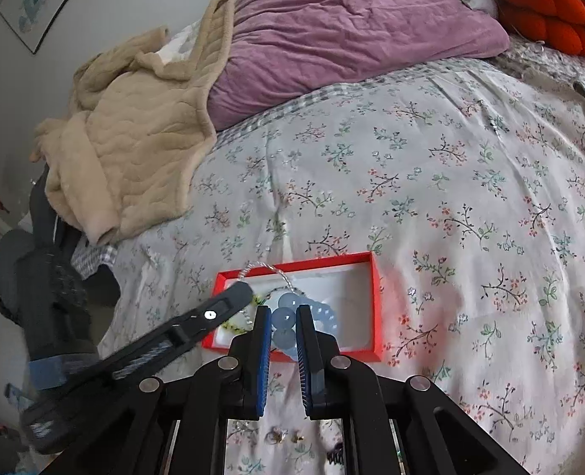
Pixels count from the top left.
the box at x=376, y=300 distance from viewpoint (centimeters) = 20.8
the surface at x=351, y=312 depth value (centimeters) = 22.4
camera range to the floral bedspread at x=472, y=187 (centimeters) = 25.6
